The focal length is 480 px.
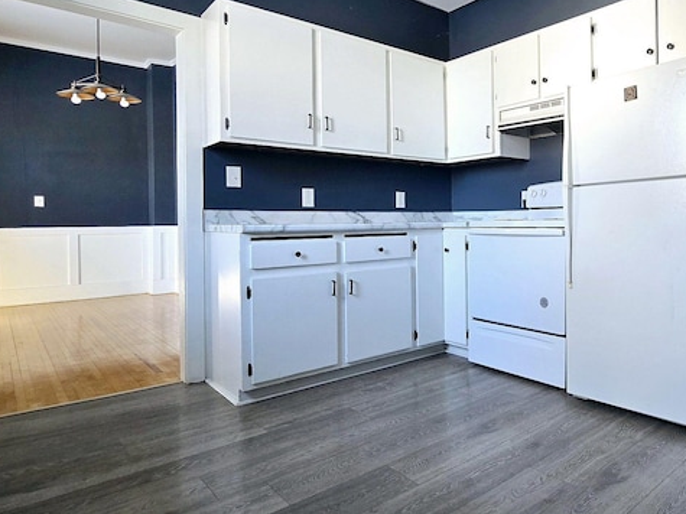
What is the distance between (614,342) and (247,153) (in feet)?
7.44

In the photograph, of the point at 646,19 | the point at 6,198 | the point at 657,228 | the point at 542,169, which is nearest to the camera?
the point at 657,228

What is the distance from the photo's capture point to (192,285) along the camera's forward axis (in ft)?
9.33

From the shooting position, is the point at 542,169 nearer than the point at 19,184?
Yes

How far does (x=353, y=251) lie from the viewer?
2.75 metres

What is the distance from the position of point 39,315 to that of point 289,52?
391cm

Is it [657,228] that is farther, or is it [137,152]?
[137,152]

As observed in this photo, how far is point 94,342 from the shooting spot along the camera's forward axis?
12.6ft

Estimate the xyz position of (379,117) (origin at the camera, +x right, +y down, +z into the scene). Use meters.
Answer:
(0.25, -0.93, 3.16)

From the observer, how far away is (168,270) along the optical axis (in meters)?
6.35

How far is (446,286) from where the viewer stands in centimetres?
319

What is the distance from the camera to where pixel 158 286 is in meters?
6.30

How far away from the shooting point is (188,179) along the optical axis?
9.15 ft

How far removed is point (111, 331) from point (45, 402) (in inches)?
65.5

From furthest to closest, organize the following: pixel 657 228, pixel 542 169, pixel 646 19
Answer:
pixel 542 169
pixel 646 19
pixel 657 228

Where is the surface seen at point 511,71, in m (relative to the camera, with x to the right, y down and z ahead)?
(1.13, -1.24, 3.09)

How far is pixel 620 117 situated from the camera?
2.13 meters

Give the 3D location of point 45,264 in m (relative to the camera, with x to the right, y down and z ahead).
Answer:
(-3.38, 0.08, 5.73)

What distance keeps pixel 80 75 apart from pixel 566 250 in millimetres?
5853

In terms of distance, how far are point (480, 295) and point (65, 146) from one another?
5.23 m

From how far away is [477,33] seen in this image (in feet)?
12.0

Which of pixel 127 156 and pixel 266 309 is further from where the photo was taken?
pixel 127 156

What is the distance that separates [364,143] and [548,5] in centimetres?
164
